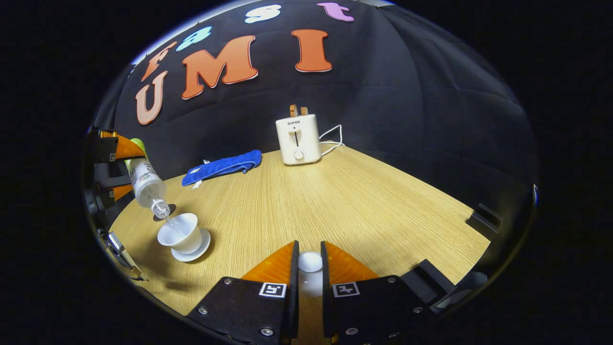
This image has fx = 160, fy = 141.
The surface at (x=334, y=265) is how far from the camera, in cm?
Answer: 9.9 centimetres
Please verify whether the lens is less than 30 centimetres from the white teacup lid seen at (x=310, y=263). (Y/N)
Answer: Y
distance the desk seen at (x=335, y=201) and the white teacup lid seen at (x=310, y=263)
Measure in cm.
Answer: 18.0 centimetres
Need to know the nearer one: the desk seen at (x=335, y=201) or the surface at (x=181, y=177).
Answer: The desk seen at (x=335, y=201)
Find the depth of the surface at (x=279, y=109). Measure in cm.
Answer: 65.0 centimetres
